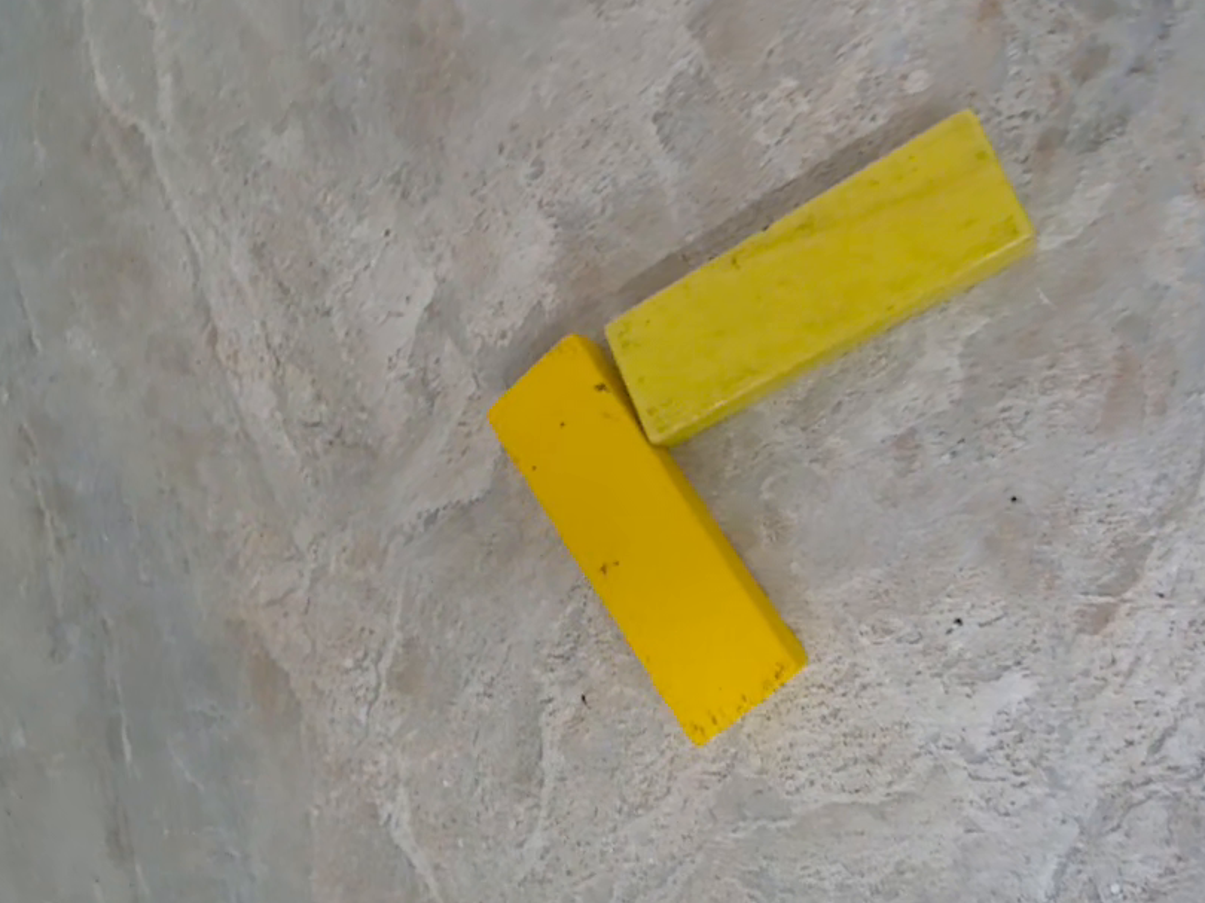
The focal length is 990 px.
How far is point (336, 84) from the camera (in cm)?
27.0
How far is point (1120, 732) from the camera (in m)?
0.195
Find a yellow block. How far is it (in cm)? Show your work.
Position in the image: (713, 644)
Edge pixels: (529, 371), (754, 706)
Span in the image = sqrt((754 - 529)**2 + (706 - 371)**2) = 404 px
True span ~ 8.7 cm
Distance from the camera = focal length * true span / span in the image = 990 * 8.7 / 404 = 21.3 cm
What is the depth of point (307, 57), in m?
0.274
